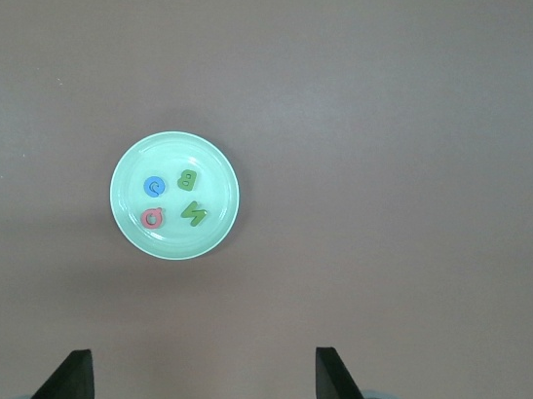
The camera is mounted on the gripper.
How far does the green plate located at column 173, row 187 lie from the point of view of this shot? 59.5 centimetres.
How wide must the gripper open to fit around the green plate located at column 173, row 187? 19.6 centimetres.
